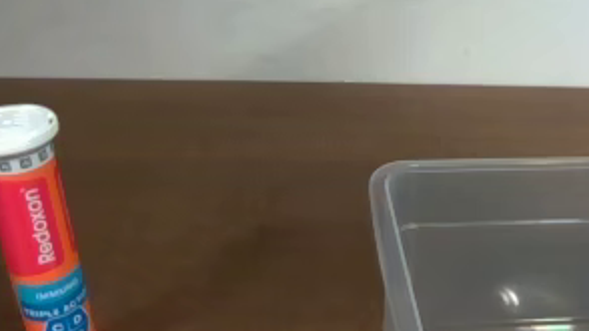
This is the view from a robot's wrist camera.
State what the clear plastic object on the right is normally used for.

It is normally used for holding or storing things.

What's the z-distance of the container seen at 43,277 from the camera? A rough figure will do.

28cm

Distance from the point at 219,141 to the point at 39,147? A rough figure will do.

28cm

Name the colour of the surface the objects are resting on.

The surface is dark brown.

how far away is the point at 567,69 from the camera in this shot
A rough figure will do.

61cm

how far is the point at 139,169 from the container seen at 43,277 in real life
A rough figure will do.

22cm

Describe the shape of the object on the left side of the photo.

It is a tall, narrow cylinder with a round cap.

